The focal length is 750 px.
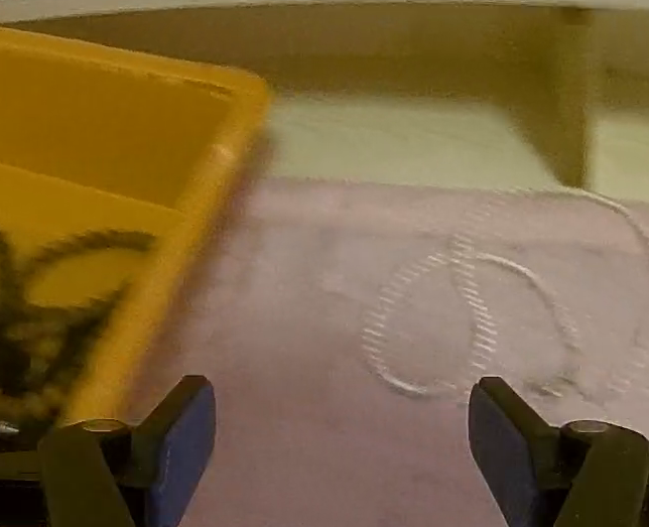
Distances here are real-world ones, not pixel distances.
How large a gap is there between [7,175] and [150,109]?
9.8 centimetres

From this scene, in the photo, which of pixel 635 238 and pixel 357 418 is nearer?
pixel 357 418

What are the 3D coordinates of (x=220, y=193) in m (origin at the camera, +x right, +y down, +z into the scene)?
(-0.036, -0.024, 0.258)

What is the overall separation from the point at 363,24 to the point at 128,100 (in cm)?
13.7

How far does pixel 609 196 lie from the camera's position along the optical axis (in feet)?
0.940

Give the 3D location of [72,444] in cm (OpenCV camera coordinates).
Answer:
(-3.2, 2.3, 9.0)

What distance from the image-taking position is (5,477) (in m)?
0.084

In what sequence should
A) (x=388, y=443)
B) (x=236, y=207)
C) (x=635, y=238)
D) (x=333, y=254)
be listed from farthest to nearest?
(x=236, y=207), (x=333, y=254), (x=635, y=238), (x=388, y=443)

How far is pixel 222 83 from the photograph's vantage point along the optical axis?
292 mm

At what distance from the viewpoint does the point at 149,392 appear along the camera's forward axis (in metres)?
0.265

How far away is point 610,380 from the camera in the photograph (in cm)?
22.7

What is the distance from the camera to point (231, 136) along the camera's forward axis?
0.895ft

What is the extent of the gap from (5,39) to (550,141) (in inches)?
9.91

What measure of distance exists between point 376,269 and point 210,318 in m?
0.065

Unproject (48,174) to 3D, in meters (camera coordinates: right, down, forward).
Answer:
(-0.134, -0.042, 0.348)

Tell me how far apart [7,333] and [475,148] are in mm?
212

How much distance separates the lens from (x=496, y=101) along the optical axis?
0.346m

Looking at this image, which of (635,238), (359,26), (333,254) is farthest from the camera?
(359,26)

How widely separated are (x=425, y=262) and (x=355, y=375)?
0.179ft

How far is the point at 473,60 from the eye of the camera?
0.371m

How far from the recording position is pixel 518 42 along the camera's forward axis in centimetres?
35.6

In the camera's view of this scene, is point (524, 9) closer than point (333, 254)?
No

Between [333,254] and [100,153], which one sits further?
[100,153]
